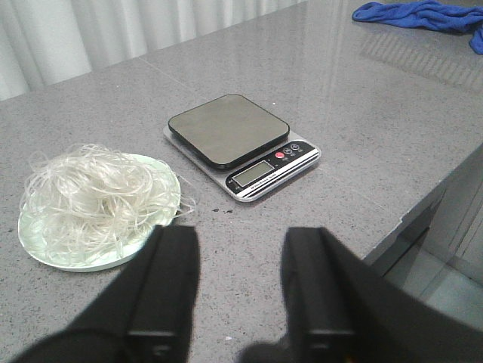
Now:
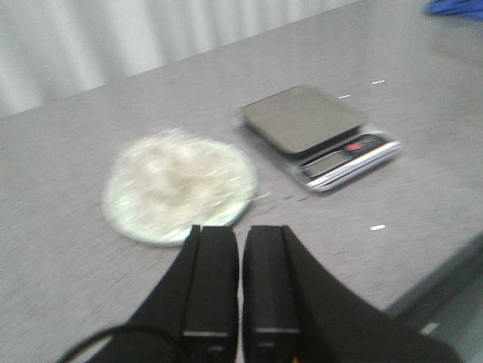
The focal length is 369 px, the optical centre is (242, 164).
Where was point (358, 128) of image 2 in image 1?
[283, 136]
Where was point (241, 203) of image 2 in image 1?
[166, 220]
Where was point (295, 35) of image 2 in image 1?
[228, 40]
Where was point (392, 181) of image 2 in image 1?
[314, 188]
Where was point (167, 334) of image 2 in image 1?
on the gripper
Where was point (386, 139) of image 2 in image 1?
[310, 147]
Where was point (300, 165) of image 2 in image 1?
[228, 177]
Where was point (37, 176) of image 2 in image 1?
out of view
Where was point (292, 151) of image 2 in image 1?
[218, 163]
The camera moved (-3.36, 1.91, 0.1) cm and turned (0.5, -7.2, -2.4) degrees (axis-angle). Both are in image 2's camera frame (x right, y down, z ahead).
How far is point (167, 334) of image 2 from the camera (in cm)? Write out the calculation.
Same point in image 1: it moves with the camera, so can't triangulate
Depth ≈ 6.8 cm
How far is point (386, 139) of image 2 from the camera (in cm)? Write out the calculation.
Same point in image 1: (310, 147)
Lens distortion: small
With the camera's turn undone = (310, 147) rotated by (-0.5, 7.2, 2.4) degrees = (360, 154)
Shift in x = 360 − 386 = -26 px
Pixels from centre = 360 − 242 = 118 px
Depth = (focal length × move right − pixels from centre × move ahead) ÷ shift = (369 × (-3.36) − 118 × 0.1) ÷ (-26) = (-1239.84 − 11.8) ÷ (-26) = -1251.64 ÷ (-26) = 48.1 cm
